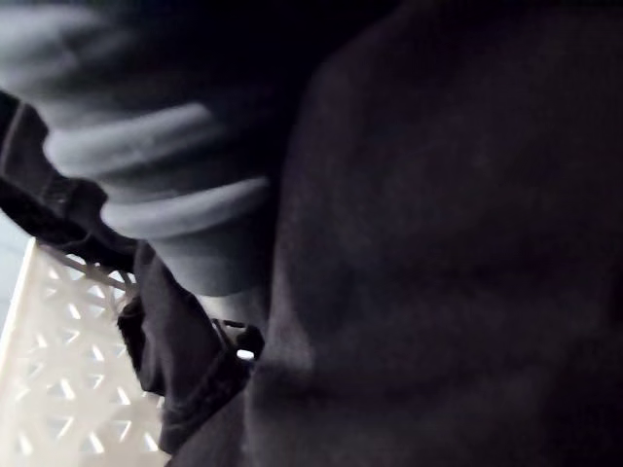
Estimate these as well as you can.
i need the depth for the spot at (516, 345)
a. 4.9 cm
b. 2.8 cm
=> a
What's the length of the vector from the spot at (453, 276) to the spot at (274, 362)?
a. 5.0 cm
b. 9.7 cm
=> a
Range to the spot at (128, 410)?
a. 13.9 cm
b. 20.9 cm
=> a
